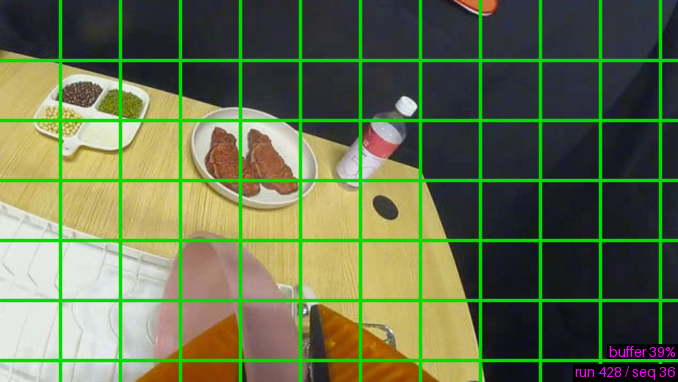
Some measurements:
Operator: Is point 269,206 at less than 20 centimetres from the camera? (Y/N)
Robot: N
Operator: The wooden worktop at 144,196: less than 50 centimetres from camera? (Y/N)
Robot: Y
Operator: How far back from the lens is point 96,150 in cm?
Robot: Point 96,150 sits about 36.8 centimetres away.
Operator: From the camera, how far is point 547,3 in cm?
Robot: That's 47.4 centimetres.
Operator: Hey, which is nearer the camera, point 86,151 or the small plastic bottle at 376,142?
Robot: point 86,151
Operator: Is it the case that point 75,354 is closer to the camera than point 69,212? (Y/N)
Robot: Y
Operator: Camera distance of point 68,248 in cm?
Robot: Roughly 27.0 centimetres.
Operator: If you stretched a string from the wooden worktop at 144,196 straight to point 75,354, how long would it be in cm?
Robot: It comes to 22.7 centimetres.
